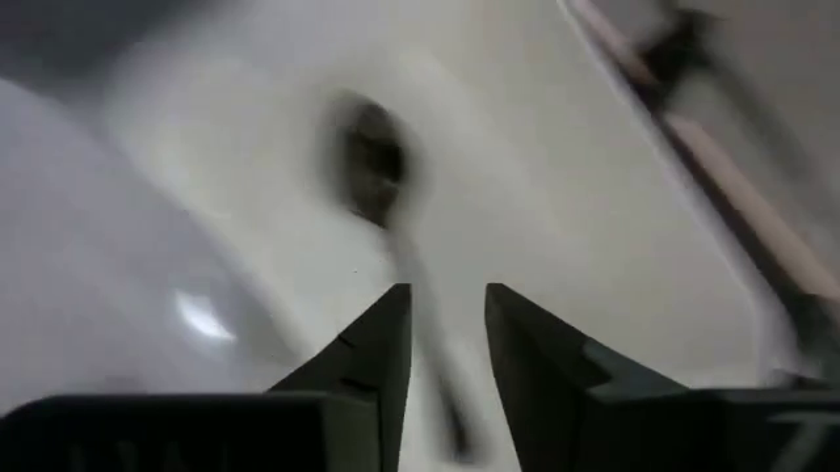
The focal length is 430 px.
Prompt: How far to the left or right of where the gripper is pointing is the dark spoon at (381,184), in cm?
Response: left: 2.9

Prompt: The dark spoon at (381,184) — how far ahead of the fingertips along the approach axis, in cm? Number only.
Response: 11.0

